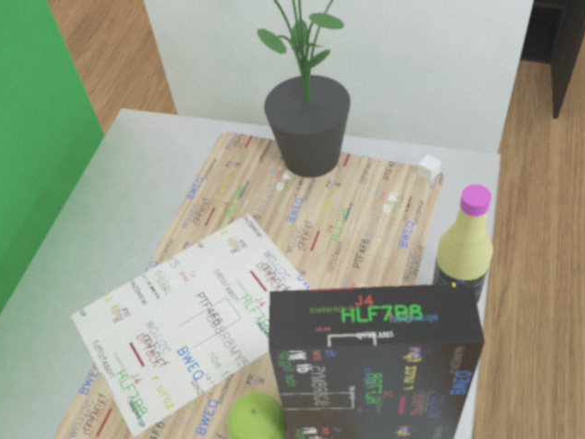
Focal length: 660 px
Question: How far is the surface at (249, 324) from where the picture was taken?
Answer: 880 millimetres

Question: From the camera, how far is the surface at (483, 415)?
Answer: 1534 millimetres

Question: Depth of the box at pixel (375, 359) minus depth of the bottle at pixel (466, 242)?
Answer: -160 millimetres

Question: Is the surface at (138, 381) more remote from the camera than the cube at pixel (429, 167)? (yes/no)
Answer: no

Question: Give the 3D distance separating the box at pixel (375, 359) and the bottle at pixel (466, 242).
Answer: 221 millimetres

